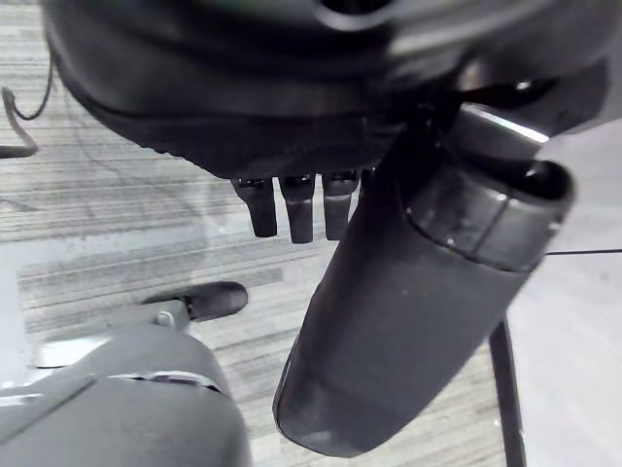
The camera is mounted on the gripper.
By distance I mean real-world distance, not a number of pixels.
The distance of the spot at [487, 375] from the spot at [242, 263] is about 77 cm.
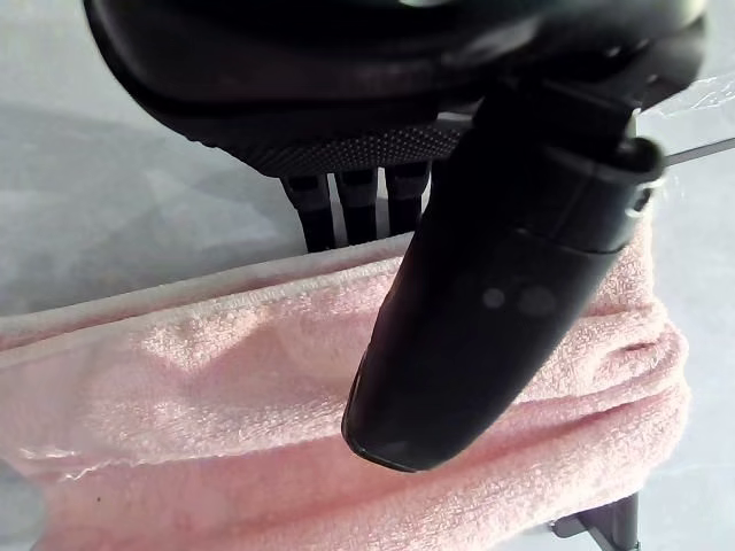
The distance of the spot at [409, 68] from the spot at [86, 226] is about 22 cm.
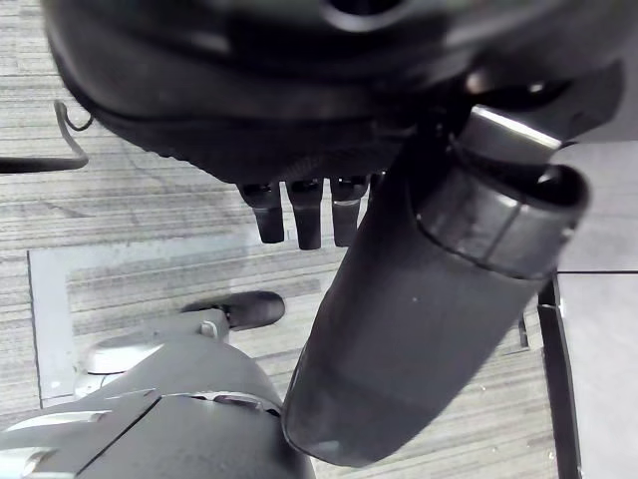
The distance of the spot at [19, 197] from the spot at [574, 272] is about 108 cm.
